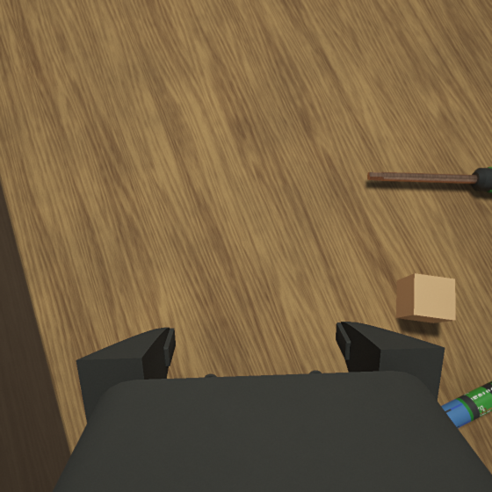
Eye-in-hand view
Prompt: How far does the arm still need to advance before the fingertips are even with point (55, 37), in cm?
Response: 17.9 centimetres.

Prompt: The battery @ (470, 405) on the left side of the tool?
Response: No.

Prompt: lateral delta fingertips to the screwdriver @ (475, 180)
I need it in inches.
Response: 6.4 inches to the right.

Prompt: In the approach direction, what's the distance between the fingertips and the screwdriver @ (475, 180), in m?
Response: 0.110 metres.

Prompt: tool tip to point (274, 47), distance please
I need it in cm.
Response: 23.9 centimetres.

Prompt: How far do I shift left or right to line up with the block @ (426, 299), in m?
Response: 0.107 metres to the right.

